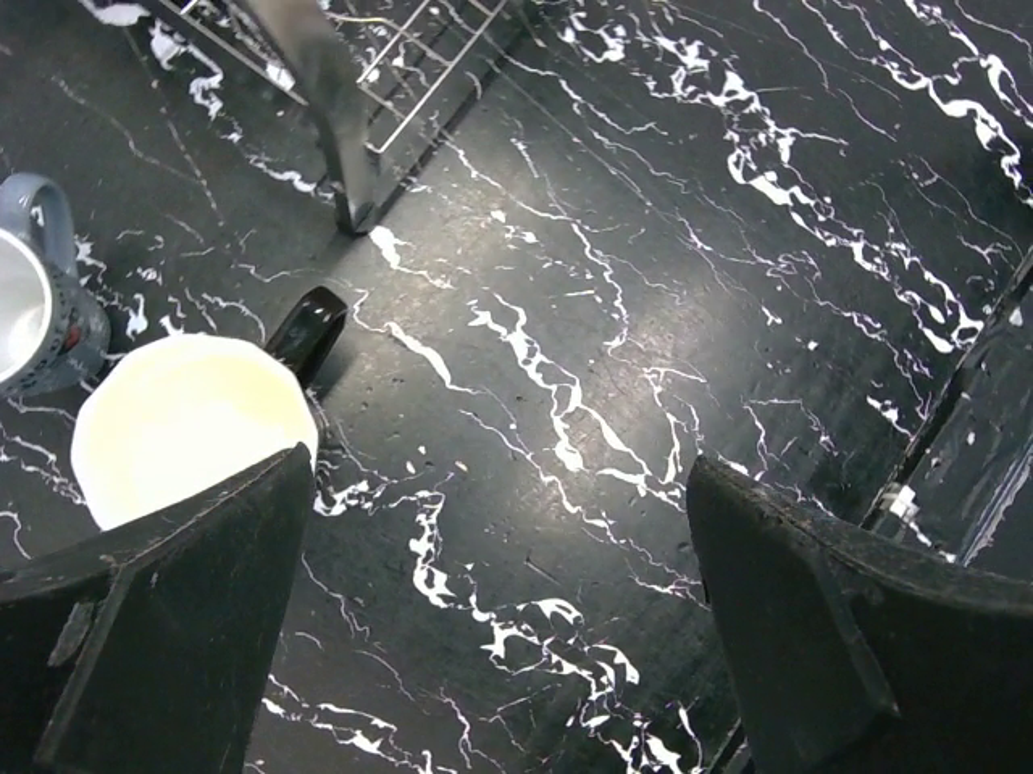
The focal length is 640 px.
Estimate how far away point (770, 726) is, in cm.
10.2
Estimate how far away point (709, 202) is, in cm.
39.9
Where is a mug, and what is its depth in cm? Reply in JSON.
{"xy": [55, 331], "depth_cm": 24.8}
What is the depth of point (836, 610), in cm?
8.1
